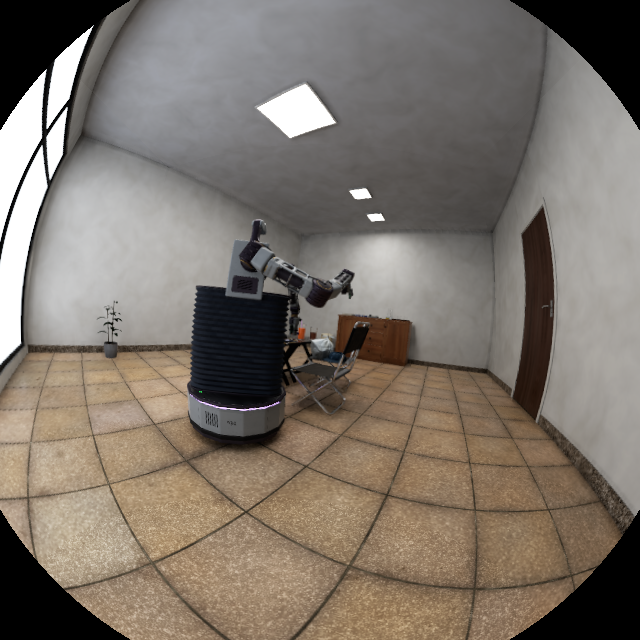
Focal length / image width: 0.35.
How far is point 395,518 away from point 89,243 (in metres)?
3.592

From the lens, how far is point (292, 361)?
3338 millimetres

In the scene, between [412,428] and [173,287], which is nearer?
[412,428]

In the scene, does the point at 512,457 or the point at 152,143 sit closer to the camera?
the point at 512,457

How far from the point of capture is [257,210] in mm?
3977

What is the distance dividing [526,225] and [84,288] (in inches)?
205.34

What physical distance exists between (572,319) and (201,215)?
457.2 centimetres

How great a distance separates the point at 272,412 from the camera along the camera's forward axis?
1072 mm

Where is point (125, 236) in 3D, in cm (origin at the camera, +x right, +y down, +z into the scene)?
(-250.0, -107.3, 196.8)

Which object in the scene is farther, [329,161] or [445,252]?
[445,252]

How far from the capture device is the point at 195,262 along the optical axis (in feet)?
9.912

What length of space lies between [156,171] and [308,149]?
2.187 metres

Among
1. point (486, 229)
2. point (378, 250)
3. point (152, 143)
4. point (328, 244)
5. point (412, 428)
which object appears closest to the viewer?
point (412, 428)

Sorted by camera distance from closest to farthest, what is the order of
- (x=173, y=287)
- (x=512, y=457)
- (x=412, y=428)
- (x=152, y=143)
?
(x=512, y=457)
(x=412, y=428)
(x=152, y=143)
(x=173, y=287)

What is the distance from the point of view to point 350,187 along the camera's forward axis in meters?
2.942

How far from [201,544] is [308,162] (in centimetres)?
341.5

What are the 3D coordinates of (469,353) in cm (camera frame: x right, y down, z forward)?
(275.1, 61.6, 346.0)

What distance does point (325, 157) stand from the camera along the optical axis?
2.281m

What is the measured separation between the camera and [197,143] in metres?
1.864

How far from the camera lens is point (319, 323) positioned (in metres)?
5.032

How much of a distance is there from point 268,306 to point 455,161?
8.772ft

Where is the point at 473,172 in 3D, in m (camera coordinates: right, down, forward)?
(1.903, -1.828, 1.887)

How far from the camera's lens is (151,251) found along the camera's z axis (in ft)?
7.721
